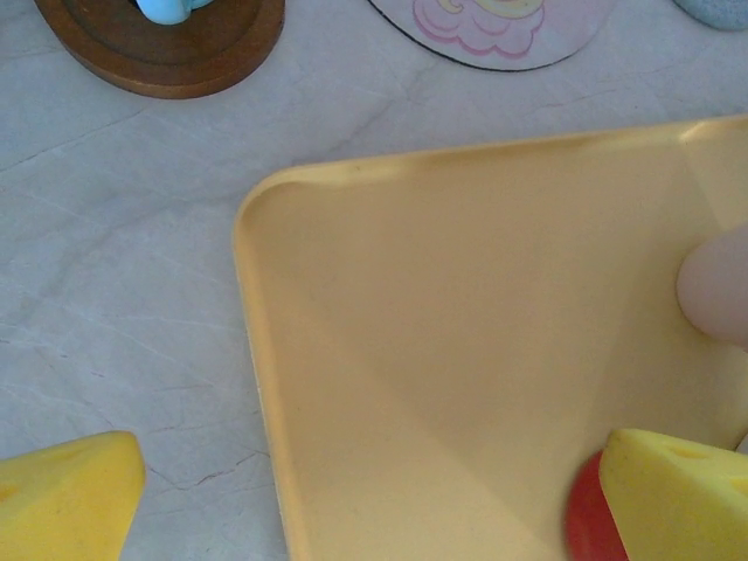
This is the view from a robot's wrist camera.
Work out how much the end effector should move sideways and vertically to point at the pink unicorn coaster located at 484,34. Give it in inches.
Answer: right 2.5, then up 3.3
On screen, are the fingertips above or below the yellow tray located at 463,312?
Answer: Below.
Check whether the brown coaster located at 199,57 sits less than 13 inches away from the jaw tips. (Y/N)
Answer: Y.
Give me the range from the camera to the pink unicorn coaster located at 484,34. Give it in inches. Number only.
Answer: 9.9
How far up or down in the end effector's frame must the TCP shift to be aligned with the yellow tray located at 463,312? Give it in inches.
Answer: down 1.7
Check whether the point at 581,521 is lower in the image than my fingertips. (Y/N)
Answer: Y.
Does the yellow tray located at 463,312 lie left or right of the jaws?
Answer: right
